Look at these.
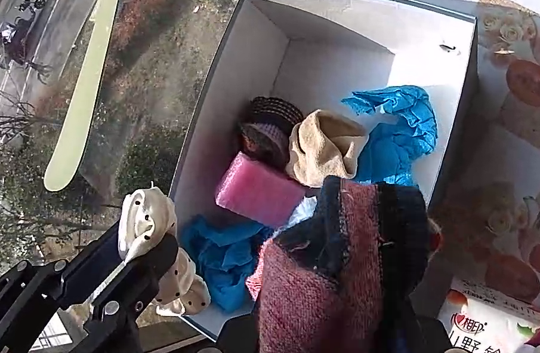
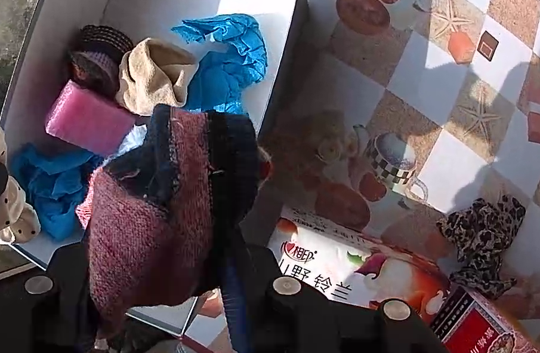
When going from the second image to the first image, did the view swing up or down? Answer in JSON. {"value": "up"}
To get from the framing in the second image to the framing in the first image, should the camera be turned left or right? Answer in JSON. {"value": "left"}
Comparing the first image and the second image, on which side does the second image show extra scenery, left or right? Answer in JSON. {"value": "right"}
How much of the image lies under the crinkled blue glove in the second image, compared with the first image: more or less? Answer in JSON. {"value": "more"}
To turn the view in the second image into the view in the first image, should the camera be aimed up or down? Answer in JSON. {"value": "up"}
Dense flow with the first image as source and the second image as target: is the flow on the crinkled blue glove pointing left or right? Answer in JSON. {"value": "left"}
